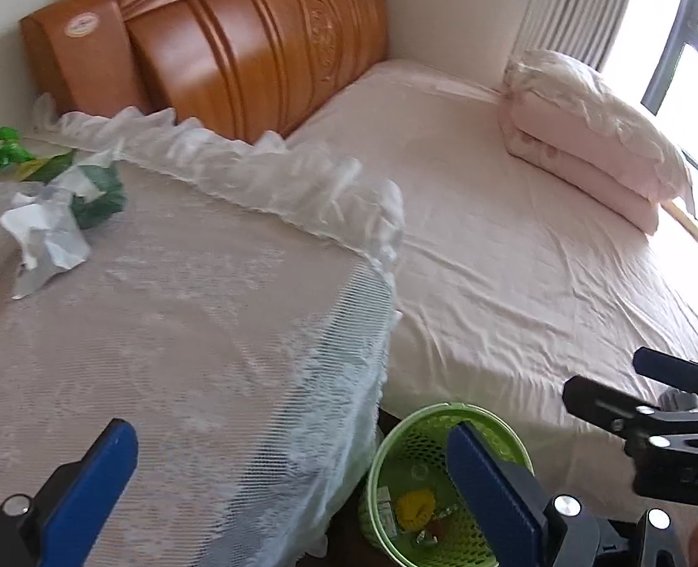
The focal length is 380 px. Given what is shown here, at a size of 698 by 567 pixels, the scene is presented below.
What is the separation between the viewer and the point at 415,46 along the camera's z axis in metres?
1.481

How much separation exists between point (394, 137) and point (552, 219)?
49.7cm

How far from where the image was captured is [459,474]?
0.099 m

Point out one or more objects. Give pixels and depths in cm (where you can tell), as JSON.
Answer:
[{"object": "wooden headboard", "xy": [248, 31], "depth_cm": 66.0}, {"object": "green mesh bin", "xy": [446, 496]}, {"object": "green toy", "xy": [9, 146], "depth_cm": 31.7}, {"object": "green wrapper", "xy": [99, 196], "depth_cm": 25.7}, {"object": "lace cover", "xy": [149, 323]}]

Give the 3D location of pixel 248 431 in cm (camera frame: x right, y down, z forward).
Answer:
(-5.8, 8.7, 20.7)

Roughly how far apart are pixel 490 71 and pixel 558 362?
4.475 ft

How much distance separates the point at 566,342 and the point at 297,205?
64.5cm

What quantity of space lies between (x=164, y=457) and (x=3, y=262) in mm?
260

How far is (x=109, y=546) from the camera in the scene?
145 mm

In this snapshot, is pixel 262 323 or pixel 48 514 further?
pixel 262 323

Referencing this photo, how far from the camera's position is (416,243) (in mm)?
779

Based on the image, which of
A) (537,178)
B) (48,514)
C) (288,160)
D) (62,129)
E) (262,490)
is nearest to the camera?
(48,514)

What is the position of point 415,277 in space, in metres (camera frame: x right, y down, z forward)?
(0.127, -0.013, 0.721)

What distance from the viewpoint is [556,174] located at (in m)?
1.087

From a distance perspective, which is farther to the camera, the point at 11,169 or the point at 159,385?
the point at 11,169

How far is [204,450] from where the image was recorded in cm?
19.4

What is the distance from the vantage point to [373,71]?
1354mm

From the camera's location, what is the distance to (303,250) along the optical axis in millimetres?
300
